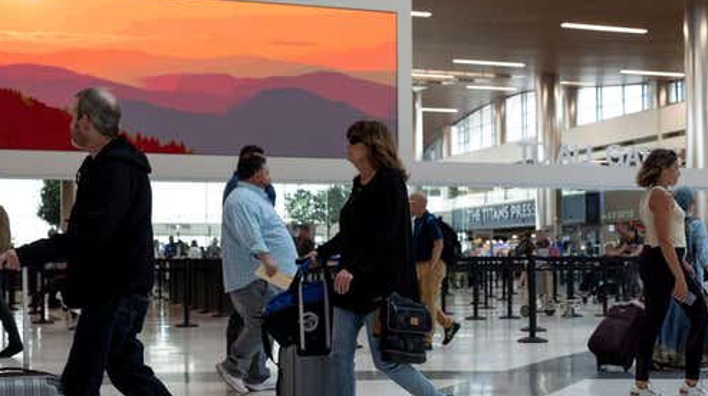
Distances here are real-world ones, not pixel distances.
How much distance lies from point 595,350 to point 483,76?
88.8ft

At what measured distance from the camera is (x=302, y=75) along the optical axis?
1493cm

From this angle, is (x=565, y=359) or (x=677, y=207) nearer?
(x=677, y=207)

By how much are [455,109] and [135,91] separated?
107ft

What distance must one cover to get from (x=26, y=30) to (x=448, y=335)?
23.4ft

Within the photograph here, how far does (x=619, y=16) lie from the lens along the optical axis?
83.4ft

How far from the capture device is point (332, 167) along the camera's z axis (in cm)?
1489

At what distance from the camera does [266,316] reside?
4.97 m

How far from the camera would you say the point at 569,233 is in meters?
22.4

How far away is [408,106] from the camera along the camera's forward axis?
15.1 meters

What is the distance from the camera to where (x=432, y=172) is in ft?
53.6

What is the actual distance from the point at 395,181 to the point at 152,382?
4.50 ft

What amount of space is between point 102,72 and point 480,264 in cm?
574

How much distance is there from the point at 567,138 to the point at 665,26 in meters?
14.7

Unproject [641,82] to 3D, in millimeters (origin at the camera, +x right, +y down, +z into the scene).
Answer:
(10401, -4191, 39199)

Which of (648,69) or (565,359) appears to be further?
(648,69)

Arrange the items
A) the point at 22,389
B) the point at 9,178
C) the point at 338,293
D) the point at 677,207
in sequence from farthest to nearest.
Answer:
the point at 9,178 > the point at 677,207 > the point at 338,293 > the point at 22,389

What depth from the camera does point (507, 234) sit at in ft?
71.2

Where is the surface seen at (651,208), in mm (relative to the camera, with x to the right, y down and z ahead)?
(1720, 62, 6266)

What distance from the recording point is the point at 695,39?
24881mm

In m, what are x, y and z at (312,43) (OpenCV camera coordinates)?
(-0.58, -2.16, 14.96)

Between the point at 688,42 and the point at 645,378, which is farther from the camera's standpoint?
the point at 688,42

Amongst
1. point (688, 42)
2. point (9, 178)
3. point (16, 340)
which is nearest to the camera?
point (16, 340)
